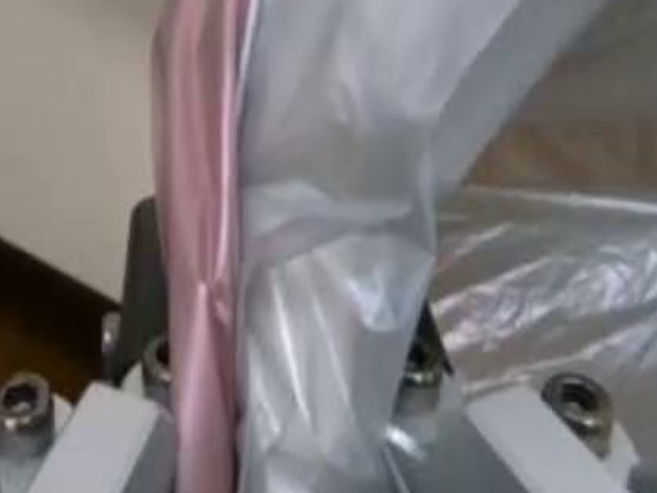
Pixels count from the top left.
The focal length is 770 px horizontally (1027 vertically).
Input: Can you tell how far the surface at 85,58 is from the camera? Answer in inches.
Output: About 11.9 in
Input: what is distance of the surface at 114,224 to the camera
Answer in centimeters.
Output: About 34.4 cm
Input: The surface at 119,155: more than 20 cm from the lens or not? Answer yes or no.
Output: Yes
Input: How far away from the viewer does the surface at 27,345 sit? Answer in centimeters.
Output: About 60.0 cm
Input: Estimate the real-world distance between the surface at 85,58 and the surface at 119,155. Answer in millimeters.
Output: About 38 mm
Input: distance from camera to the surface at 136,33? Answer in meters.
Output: About 0.298 m
